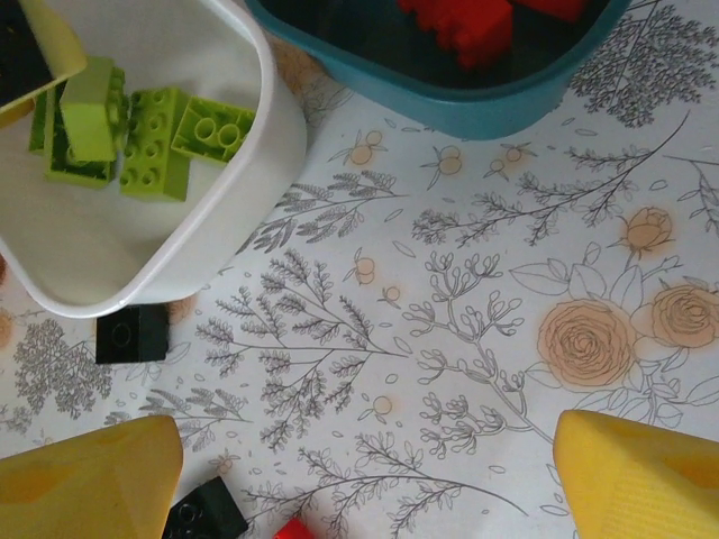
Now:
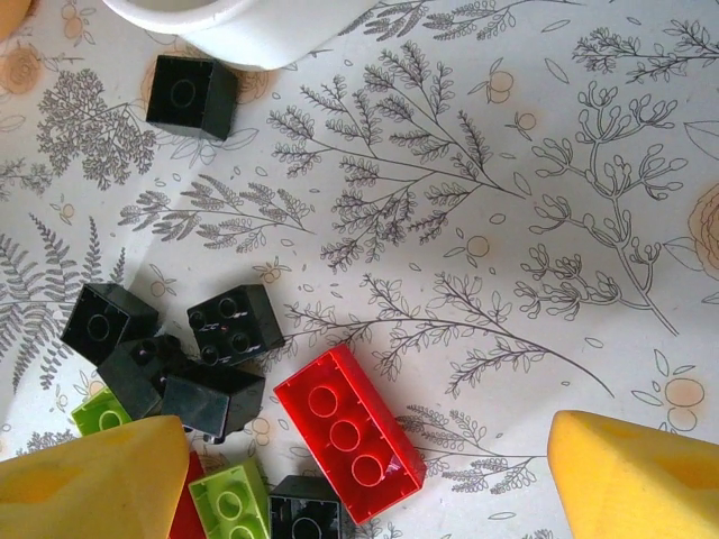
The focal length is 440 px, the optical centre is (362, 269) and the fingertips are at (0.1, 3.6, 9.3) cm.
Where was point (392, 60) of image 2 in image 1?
[280, 265]
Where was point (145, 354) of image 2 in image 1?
out of view
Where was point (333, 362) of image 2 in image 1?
[289, 537]
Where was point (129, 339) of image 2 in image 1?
out of view
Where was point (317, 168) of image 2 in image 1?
[242, 366]
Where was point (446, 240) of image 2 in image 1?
[356, 406]
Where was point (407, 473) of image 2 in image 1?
out of view
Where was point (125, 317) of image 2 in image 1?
out of view
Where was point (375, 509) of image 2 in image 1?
out of view
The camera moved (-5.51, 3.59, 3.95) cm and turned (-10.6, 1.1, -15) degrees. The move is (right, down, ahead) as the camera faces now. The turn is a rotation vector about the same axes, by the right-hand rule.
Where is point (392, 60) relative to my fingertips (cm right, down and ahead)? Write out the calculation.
In image 1: (280, 265)
Lens distortion: small
Without the rotation = (280, 265) rotated by (10.6, -1.1, 15) degrees = (284, 160)
Parallax in x = 284 - 392 = -108 px
Pixels from centre = 284 - 362 = -78 px
Depth = (focal length · move right - pixels from centre · move ahead) / parallax = (440 · (-5.51) - (-78) · 3.95) / (-108) = (-2424.4 - (-308.1)) / (-108) = -2116.3 / (-108) = 19.6 cm
Right of the camera = (x - centre x) · depth / focal length = (392 - 362) · 19.6 / 440 = 1.3 cm
Down from the camera = (y - centre y) · depth / focal length = (60 - 269) · 19.6 / 440 = -9.3 cm
Offset = (right, down, depth) - fingertips = (1.3, -9.3, 19.6) - (0.1, 3.6, 9.3) = (1.2, -12.9, 10.3) cm
Between the fingers? no
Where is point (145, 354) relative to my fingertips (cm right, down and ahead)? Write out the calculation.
In image 1: out of view, so can't triangulate
Depth ≈ 19.5 cm
Right of the camera = (x - centre x) · depth / focal length = (145 - 362) · 19.5 / 440 = -9.6 cm
Down from the camera = (y - centre y) · depth / focal length = (354 - 269) · 19.5 / 440 = 3.8 cm
Offset = (right, down, depth) - fingertips = (-9.6, 3.8, 19.5) - (0.1, 3.6, 9.3) = (-9.7, 0.2, 10.2) cm
Between the fingers? no
